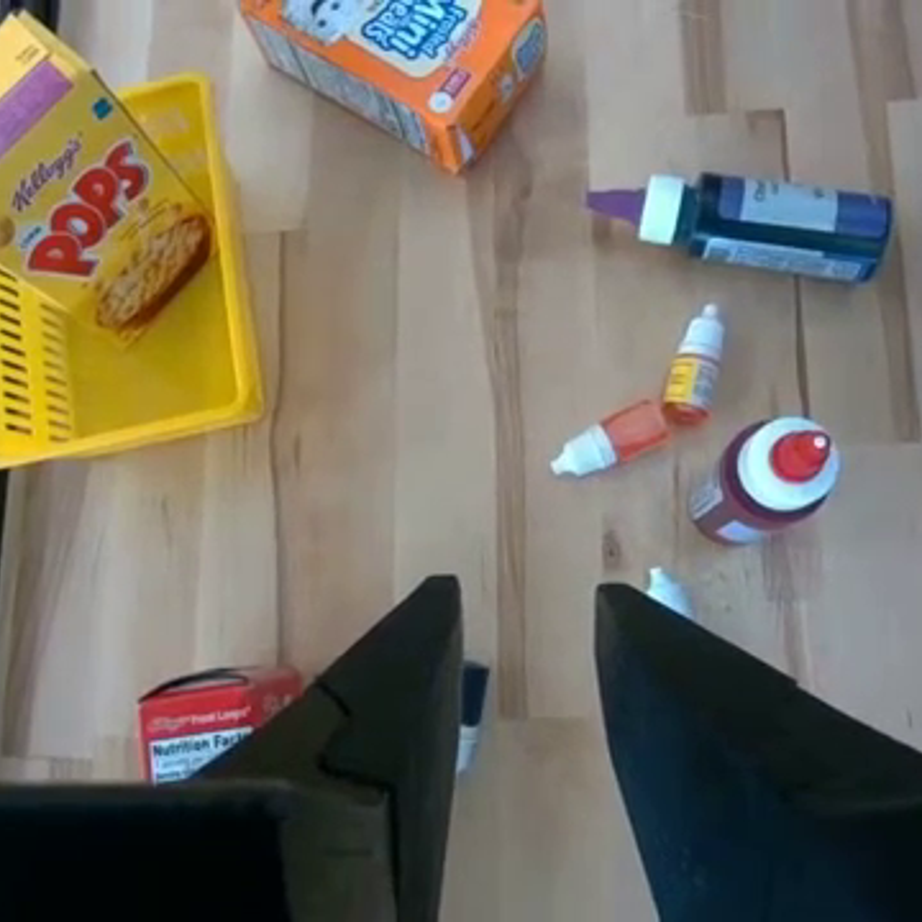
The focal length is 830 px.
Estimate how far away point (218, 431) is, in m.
0.376
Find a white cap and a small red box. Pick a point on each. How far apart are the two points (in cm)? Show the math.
White cap: at (664, 190), depth ≈ 33.9 cm
Small red box: at (203, 708), depth ≈ 27.9 cm
Gap across the image ≈ 25.9 cm
Depth gap = 33.9 - 27.9 = 6.0 cm
Distance = √(gap across the image² + depth gap²) = √(25.9² + 6.0²) = 26.6 cm
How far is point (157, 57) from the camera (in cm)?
41.8
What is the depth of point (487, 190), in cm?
38.2
